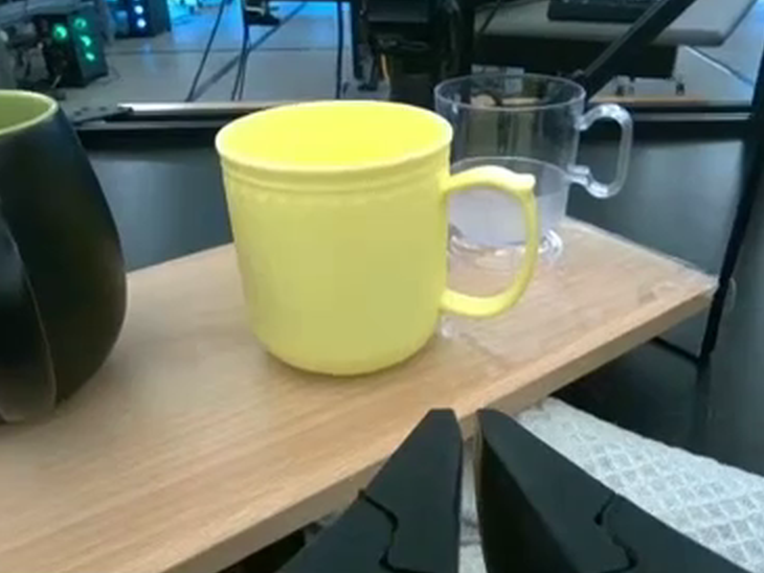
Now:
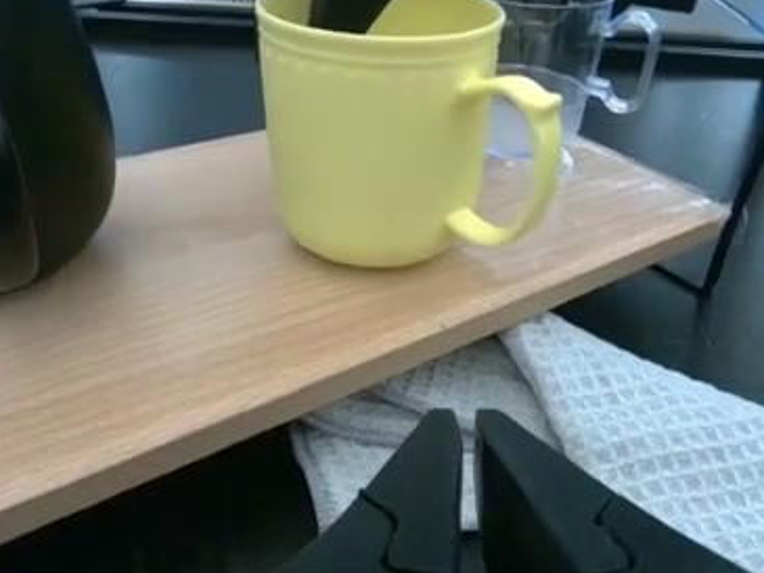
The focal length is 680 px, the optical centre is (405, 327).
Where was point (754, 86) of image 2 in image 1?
[737, 147]
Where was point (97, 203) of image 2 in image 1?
[109, 330]
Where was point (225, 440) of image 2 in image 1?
[240, 552]
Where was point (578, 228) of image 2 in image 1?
[571, 312]
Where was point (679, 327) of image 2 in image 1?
[680, 398]
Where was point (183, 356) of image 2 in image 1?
[197, 470]
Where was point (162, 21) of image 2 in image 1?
[166, 128]
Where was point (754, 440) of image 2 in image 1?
[759, 514]
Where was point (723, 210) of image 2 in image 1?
[711, 281]
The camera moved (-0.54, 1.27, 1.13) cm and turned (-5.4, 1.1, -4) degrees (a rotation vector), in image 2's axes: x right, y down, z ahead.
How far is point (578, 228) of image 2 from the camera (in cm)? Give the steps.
In image 1: (571, 312)
Lens distortion: small
With the camera's turn undone = (571, 312) rotated by (5.4, -1.1, 4) degrees = (561, 259)
Disparity in y = 259 - 228 = 31 px
Pixels from centre = 259 - 327 = -68 px
Depth = (focal length * move down - pixels from centre * move ahead) / disparity = (680 * 1.27 - (-68) * 1.13) / 31 = (863.6 - (-76.84)) / 31 = 940.44 / 31 = 30.3 cm
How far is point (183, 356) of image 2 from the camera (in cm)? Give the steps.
In image 1: (197, 470)
Lens distortion: small
With the camera's turn undone = (197, 470) rotated by (5.4, -1.1, 4) degrees = (179, 390)
Disparity in y = 390 - 356 = 34 px
Pixels from centre = 390 - 327 = 63 px
Depth = (focal length * move down - pixels from centre * move ahead) / disparity = (680 * 1.27 - 63 * 1.13) / 34 = (863.6 - 71.19) / 34 = 792.41 / 34 = 23.3 cm
